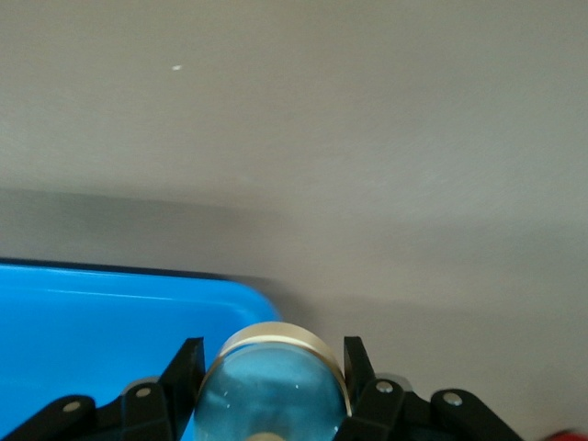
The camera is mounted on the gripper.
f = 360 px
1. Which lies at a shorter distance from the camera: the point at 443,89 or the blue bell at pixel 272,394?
The blue bell at pixel 272,394 is closer to the camera.
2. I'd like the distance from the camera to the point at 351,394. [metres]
I'd estimate 0.128 m.
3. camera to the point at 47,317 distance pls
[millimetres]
That's 232 mm.
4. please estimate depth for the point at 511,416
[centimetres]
About 25.2 cm from the camera.
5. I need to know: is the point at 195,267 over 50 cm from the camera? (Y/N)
N
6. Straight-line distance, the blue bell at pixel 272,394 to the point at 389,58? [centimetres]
That's roughly 20.7 cm.
